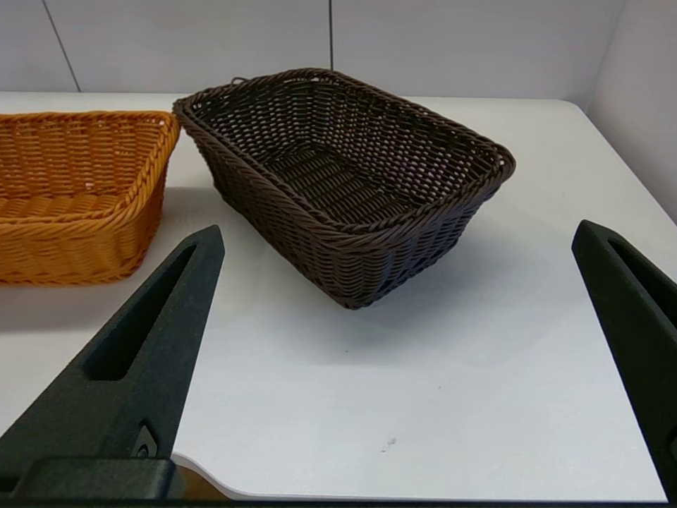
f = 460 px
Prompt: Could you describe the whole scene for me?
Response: Two empty wicker baskets, one dark brown and one orange-brown, sit on a white tabletop with pale panels behind it. The orange-brown one is partly cut off at the left edge. Two black gripper fingers reach in from the left and right sides of the view.

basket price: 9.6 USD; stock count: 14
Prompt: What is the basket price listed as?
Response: 9.6 USD

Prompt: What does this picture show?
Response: It shows two woven baskets on a white table, seen between the black fingers of a gripper.

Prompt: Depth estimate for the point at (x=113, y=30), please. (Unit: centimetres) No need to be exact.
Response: Maybe 72 cm.

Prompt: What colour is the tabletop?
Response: The tabletop is white.

